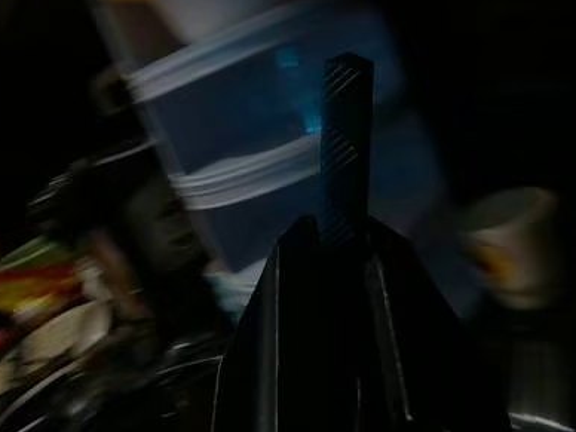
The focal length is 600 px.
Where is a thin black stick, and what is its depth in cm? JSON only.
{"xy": [343, 144], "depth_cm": 9.4}
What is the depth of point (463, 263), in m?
0.527
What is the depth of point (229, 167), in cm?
48.8
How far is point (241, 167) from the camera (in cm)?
48.1
